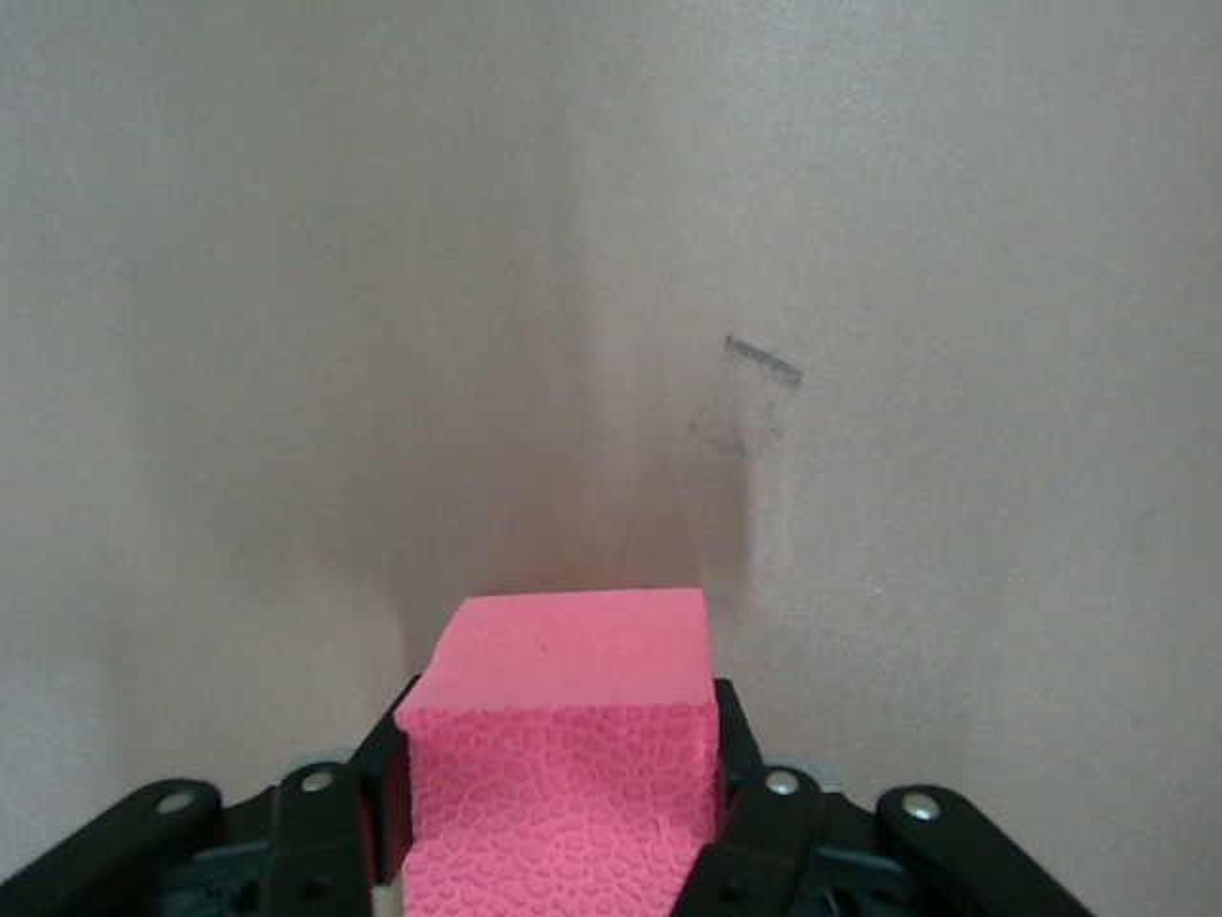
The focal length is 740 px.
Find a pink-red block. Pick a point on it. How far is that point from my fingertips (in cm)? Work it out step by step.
Where the fingertips would meet: pixel (570, 746), depth: about 16.4 cm
Pink-red block: pixel (558, 717), depth: about 12.6 cm
Forward = object depth - fingertip depth = 12.6 - 16.4 = -3.8 cm
Right of the fingertips: about 0.0 cm
Down from the fingertips: about -2.0 cm
Distance = sqrt(forward^2 + right^2 + down^2) = sqrt((-3.8)^2 + 0.0^2 + (-2.0)^2) = 4.3 cm
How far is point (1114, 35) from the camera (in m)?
0.158
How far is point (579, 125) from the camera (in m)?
0.166
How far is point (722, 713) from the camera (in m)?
0.141
